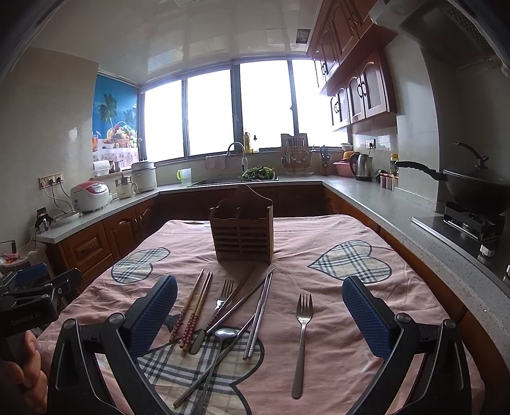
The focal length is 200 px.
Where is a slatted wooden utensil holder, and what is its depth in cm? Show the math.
Position in the image: (243, 235)
Edges: (241, 184), (241, 260)
Size in pixels = 260 - 184 = 76 px
Physical size ≈ 19.2 cm
Distance = focal length × physical size / size in pixels = 200 × 19.2 / 76 = 50.5 cm
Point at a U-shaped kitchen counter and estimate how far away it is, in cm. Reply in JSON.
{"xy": [414, 210], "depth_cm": 60.6}
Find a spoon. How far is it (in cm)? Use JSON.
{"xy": [224, 335], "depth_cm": 25.8}
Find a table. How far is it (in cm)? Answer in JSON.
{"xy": [414, 295], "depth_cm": 27.1}
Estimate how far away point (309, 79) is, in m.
1.843
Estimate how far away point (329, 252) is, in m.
0.489
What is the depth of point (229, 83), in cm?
193.9
